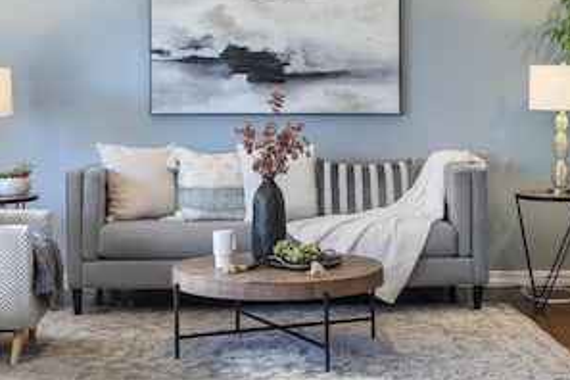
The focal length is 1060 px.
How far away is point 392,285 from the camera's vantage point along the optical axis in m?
5.59

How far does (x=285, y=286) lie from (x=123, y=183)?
192 centimetres

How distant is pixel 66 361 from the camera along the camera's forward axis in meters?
4.67

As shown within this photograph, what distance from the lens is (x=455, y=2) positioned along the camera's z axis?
6566mm

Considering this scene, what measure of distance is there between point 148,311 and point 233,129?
1375 mm

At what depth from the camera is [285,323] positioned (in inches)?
212

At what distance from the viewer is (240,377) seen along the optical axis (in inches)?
173

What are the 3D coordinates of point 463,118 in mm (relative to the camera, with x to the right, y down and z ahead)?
(1116, -451, 6617)

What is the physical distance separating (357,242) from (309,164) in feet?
2.41

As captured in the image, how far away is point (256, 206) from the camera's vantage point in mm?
4795

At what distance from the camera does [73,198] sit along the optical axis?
5.73 meters

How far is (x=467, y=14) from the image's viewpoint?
657 centimetres

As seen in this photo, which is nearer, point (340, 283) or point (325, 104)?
point (340, 283)

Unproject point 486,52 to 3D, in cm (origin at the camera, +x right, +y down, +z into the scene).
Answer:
(126, -86, 659)

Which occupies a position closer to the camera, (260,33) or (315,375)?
(315,375)

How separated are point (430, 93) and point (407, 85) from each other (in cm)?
15

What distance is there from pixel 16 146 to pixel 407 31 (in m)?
2.55

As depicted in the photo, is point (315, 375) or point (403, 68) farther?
point (403, 68)

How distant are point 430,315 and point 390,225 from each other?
1.69ft

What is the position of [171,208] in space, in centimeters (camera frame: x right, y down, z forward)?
(-65, 10, 605)

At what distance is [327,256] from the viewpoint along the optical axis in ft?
15.6
